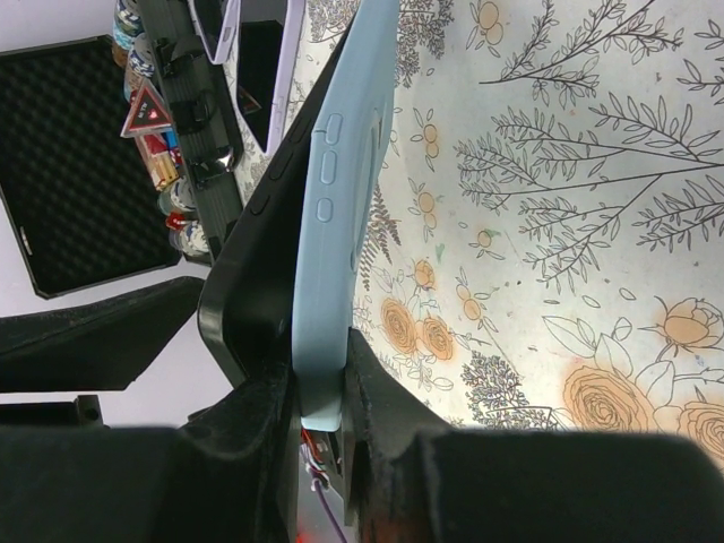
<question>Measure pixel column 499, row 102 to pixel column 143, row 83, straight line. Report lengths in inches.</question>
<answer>18.3 in</answer>
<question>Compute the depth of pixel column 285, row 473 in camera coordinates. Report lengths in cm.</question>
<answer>8.2 cm</answer>
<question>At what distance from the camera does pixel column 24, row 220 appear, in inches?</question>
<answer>25.0 in</answer>
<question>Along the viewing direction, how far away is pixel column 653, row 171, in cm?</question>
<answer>16.0 cm</answer>
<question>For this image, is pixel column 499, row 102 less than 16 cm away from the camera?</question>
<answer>no</answer>
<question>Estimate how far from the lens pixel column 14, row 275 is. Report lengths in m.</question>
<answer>0.680 m</answer>
